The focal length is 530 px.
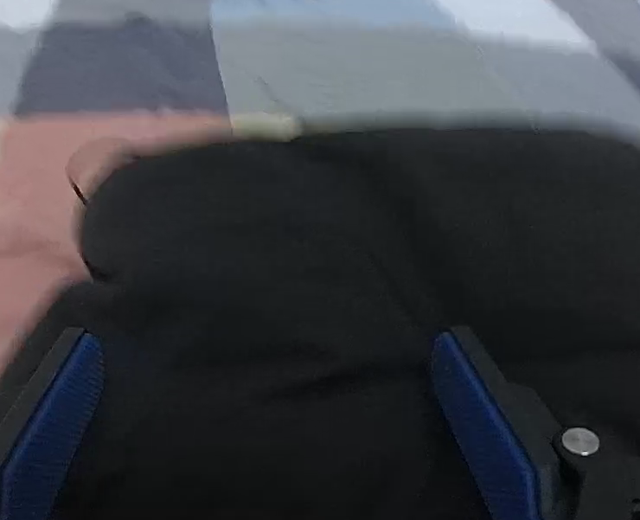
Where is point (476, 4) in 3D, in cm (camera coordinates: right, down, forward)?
(19.3, -29.7, 56.2)

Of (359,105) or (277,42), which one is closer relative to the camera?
(359,105)

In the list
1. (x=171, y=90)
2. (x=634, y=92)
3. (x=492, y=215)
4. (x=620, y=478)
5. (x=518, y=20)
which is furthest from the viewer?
(x=518, y=20)

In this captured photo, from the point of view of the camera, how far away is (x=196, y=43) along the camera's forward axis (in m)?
0.446

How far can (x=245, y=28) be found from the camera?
1.549 ft

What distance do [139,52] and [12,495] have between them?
0.442 metres

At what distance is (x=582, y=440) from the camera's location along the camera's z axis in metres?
0.074

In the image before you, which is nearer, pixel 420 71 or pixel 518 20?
pixel 420 71

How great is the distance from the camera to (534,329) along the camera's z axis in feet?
0.441

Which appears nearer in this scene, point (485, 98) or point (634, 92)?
point (485, 98)

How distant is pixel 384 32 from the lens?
49.1 cm

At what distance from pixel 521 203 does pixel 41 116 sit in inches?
14.01

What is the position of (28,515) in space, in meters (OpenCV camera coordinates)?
(-0.041, 0.040, 0.064)

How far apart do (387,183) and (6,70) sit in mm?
403

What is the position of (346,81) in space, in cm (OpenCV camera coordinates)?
(2.4, -14.9, 43.0)

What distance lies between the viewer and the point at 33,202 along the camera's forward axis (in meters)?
0.303

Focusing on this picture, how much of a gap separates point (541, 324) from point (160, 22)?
465mm

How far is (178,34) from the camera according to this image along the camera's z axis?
0.454m

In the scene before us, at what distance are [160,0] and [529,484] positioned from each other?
21.81 inches

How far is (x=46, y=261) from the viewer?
0.275m

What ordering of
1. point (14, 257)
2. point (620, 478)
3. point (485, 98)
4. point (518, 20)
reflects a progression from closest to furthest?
point (620, 478) < point (14, 257) < point (485, 98) < point (518, 20)

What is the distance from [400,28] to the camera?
49.9 centimetres

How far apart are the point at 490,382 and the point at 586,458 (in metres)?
0.026
